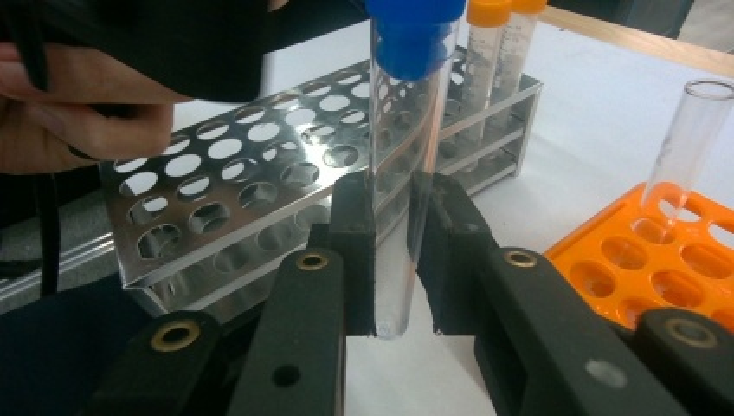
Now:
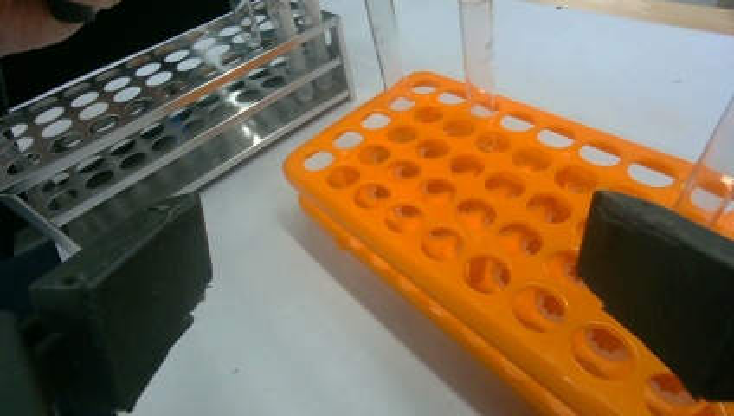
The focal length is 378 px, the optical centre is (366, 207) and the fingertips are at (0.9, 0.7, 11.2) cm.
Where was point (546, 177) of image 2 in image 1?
out of view
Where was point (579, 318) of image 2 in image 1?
out of view
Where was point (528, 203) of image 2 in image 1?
out of view
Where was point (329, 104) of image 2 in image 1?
[493, 180]
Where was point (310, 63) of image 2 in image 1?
[487, 130]
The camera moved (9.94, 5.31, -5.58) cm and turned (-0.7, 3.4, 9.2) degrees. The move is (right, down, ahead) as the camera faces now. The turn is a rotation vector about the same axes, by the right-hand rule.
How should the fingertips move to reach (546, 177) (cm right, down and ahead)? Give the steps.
In image 1: out of view, so can't triangulate
Depth by eye ≈ 17.5 cm
Right of the camera = (x − centre x) × depth / focal length = (546 − 366) × 17.5 / 378 = 8.3 cm
Down from the camera = (y − centre y) × depth / focal length = (177 − 207) × 17.5 / 378 = -1.4 cm
Offset = (right, down, depth) − fingertips = (8.3, -1.4, 17.5) − (0.9, 0.7, 11.2) = (7.4, -2.1, 6.3) cm
Between the fingers? no
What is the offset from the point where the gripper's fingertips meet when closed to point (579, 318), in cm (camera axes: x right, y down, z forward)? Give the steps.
In image 1: out of view, so can't triangulate
Depth by eye ≈ 13.0 cm
Right of the camera = (x − centre x) × depth / focal length = (579 − 366) × 13.0 / 378 = 7.3 cm
Down from the camera = (y − centre y) × depth / focal length = (318 − 207) × 13.0 / 378 = 3.8 cm
Offset = (right, down, depth) − fingertips = (7.3, 3.8, 13.0) − (0.9, 0.7, 11.2) = (6.4, 3.1, 1.8) cm
Between the fingers? no
